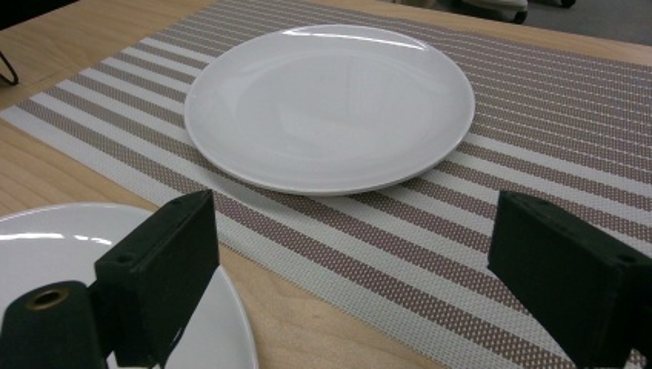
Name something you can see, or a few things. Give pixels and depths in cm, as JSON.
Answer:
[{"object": "striped placemat", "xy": [538, 99], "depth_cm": 25.2}, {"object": "single white plate", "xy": [331, 105], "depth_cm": 25.0}]

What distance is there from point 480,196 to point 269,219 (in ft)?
0.398

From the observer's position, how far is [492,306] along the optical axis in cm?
15.0

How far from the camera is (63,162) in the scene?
226 millimetres

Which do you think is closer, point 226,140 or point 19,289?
point 19,289

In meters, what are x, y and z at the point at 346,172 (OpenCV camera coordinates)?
(0.013, -0.007, 0.199)

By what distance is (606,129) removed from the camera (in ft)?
0.739

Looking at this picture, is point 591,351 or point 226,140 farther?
point 226,140

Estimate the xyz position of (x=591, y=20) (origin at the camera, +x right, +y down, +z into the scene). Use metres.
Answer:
(1.275, -0.783, 1.588)

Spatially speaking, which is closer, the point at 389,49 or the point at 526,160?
the point at 526,160

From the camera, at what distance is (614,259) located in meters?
0.062

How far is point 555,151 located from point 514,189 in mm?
49

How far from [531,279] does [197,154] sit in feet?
0.666

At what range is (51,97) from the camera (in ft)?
0.915

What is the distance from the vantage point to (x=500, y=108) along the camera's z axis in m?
0.246

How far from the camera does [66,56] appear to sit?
1.074ft

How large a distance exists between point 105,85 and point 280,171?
20.3 centimetres

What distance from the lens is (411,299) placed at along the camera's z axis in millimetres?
154
